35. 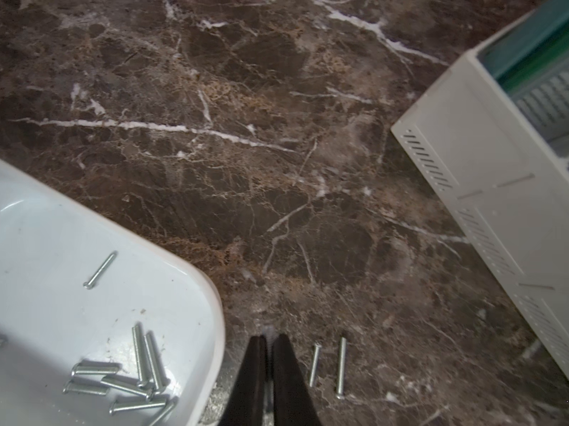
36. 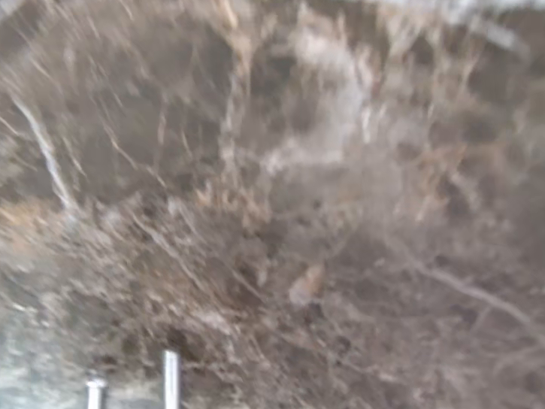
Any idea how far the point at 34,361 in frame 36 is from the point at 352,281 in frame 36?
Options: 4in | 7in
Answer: 4in
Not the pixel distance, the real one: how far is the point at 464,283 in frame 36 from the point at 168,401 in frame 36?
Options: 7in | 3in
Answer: 3in
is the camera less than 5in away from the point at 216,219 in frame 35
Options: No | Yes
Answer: No
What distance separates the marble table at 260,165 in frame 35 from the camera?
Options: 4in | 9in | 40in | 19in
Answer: 9in
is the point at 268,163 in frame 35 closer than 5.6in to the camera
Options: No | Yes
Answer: No
